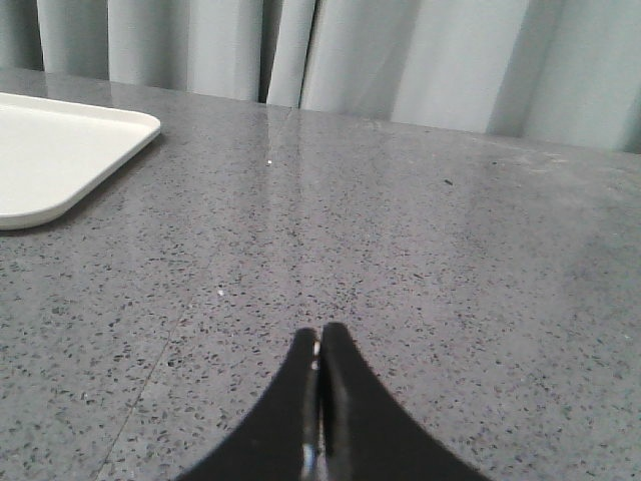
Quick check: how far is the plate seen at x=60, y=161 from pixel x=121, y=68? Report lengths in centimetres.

29.0 centimetres

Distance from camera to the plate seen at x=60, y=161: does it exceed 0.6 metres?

no

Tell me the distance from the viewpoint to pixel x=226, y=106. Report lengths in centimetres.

57.6 centimetres

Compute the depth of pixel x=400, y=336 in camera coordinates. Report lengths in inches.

9.6 inches

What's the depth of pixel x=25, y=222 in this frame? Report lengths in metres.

0.281 metres

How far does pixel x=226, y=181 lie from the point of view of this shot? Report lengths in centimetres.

38.6 centimetres

